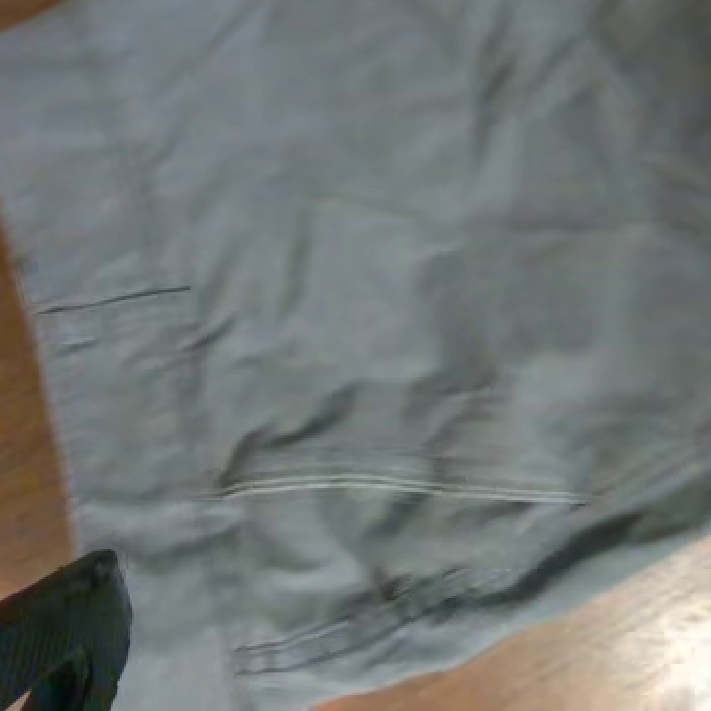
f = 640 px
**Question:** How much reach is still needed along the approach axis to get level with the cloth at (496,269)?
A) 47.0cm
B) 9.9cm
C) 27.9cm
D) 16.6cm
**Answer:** D

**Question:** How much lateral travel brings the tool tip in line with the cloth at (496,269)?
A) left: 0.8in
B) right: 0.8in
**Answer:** B

